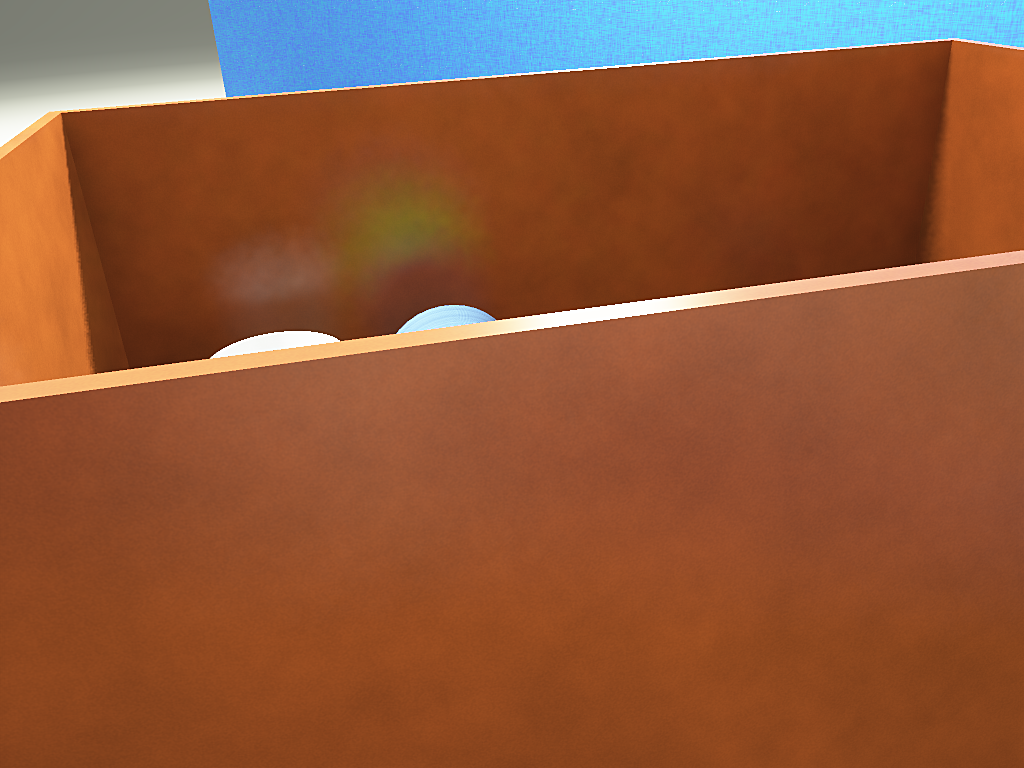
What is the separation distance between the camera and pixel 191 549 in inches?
8.13

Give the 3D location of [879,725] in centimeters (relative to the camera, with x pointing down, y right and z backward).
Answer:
(11.4, 12.3, -29.6)

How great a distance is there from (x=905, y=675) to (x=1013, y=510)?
0.213 ft

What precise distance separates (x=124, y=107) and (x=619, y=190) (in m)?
0.316

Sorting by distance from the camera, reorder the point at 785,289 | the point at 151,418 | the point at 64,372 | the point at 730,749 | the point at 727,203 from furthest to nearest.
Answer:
1. the point at 727,203
2. the point at 64,372
3. the point at 730,749
4. the point at 785,289
5. the point at 151,418

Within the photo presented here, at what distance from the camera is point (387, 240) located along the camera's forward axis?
23.13 inches

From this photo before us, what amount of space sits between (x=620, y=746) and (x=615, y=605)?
0.056 meters

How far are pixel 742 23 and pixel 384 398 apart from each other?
3.522 m

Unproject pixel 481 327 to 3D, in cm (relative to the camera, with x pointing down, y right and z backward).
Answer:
(-1.3, -0.7, -20.4)

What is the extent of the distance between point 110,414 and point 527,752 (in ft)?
0.511

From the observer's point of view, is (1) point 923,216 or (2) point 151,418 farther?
(1) point 923,216

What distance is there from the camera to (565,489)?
224 mm

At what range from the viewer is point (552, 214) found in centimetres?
60.6

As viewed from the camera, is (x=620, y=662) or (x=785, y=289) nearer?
(x=785, y=289)

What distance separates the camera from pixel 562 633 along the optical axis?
9.64 inches

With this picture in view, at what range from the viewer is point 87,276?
1.693 ft

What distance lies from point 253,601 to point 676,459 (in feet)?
0.366

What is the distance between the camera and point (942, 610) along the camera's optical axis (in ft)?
0.911

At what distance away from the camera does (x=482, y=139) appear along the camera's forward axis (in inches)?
22.55

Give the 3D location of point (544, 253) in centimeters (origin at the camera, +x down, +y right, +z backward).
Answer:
(-9.1, 2.3, -61.7)

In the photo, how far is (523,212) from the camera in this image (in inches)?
23.65

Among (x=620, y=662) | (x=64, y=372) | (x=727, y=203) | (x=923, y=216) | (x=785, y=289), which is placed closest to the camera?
(x=785, y=289)

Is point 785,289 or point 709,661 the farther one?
point 709,661
